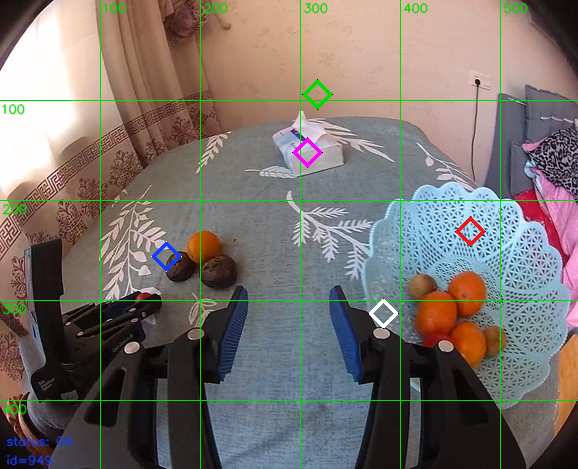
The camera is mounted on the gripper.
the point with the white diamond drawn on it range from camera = 140 mm
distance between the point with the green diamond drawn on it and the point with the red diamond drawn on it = 1032 mm
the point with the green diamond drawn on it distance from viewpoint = 938 mm
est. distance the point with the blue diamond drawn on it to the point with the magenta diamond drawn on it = 261 mm
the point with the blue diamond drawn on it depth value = 277 mm
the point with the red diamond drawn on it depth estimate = 182 mm
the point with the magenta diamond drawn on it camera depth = 329 mm
